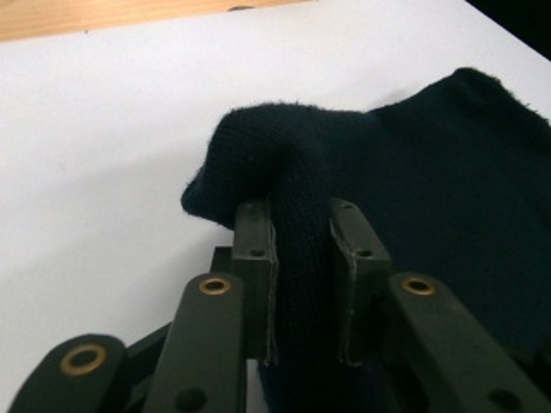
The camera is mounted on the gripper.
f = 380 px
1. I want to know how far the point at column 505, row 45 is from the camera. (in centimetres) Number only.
38.0
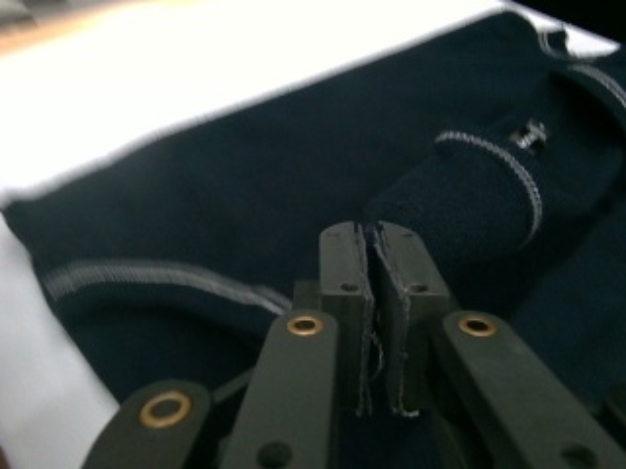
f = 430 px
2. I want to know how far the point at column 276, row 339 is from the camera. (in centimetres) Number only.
6.9
